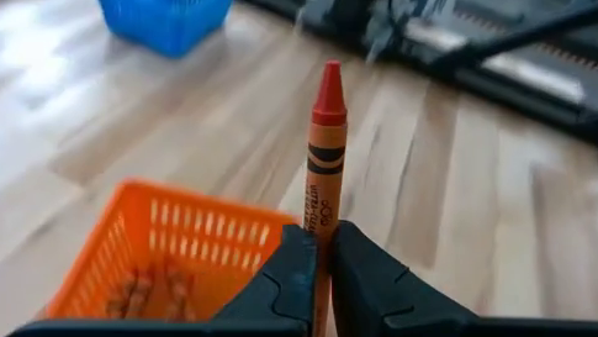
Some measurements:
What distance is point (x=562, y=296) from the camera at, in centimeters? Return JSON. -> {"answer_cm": 33.0}
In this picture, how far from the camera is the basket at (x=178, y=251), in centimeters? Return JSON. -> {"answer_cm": 25.8}
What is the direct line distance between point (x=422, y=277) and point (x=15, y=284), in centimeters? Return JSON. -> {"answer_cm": 27.8}
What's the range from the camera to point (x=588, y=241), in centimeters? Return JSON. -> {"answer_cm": 38.7}
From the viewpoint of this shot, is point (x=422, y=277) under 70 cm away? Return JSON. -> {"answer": true}
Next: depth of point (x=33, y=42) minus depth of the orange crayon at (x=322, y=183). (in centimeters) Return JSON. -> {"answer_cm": 31.0}
